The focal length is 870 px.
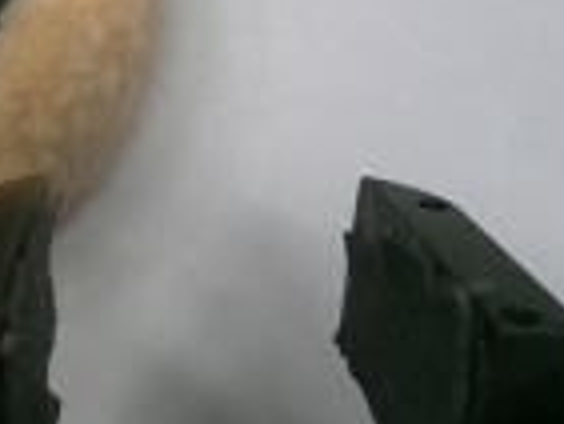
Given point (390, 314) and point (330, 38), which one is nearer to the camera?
point (390, 314)

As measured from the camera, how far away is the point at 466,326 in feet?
0.252

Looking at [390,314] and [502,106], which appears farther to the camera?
[502,106]

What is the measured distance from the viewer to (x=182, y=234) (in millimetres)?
146

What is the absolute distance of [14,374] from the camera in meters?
0.073

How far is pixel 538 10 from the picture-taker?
0.180 meters

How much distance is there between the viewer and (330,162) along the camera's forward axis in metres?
0.157

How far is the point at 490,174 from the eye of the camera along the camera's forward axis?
0.524 ft

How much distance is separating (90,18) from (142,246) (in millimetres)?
39

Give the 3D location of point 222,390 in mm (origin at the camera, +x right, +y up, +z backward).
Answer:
(-10, -27, -134)

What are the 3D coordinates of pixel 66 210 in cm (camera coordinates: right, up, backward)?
(-3.6, 0.0, -14.3)

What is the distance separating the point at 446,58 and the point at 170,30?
0.052 meters

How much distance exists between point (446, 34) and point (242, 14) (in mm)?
39

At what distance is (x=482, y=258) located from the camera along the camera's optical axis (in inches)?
3.31

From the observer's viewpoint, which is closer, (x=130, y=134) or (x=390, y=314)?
(x=390, y=314)

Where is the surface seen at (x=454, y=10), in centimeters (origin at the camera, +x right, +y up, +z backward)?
(3.2, 3.9, -17.8)

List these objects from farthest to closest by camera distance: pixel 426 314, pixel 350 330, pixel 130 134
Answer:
1. pixel 130 134
2. pixel 350 330
3. pixel 426 314

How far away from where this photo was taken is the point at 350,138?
6.30 inches

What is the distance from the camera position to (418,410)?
0.282ft

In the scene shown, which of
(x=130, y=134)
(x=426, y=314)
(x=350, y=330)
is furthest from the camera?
(x=130, y=134)
